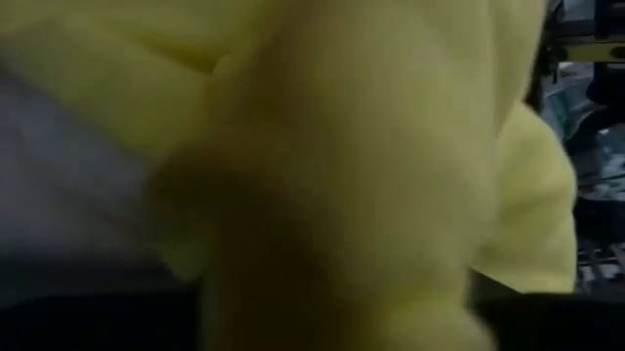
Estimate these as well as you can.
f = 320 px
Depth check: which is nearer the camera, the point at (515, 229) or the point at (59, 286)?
the point at (59, 286)

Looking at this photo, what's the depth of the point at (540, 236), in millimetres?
120 mm

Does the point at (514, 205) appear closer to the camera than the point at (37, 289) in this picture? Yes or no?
no

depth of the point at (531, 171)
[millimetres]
123 mm

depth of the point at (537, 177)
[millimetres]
123 mm

